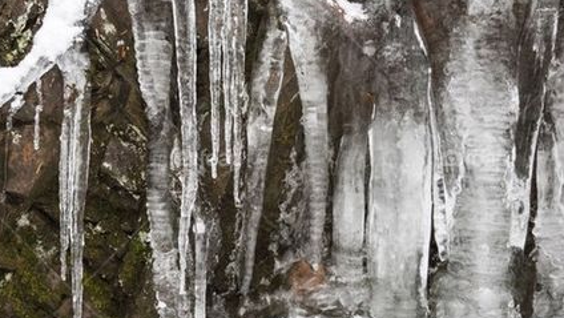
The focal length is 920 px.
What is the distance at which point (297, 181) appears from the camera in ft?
19.2

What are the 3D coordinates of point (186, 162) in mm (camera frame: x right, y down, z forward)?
(-576, 24, 5538)

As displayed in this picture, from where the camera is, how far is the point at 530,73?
5.69m

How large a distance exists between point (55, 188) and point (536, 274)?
2.96 metres

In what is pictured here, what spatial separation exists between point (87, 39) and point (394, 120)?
1961 millimetres

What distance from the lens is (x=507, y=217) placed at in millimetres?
5645

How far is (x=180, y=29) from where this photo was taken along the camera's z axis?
5.52 metres

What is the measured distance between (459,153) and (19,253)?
8.98 ft

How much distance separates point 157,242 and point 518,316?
7.27 ft

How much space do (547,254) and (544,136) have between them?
2.32 feet

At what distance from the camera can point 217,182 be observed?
5696mm

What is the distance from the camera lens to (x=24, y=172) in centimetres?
538

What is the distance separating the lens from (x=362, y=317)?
19.2ft

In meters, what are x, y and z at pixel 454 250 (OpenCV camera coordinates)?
(1.03, 0.55, 5.72)

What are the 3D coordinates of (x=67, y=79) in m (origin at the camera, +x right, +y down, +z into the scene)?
(-1.30, -0.48, 5.45)

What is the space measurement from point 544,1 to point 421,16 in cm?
72

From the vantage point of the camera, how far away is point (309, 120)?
18.8 ft

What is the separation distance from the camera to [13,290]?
5.59m
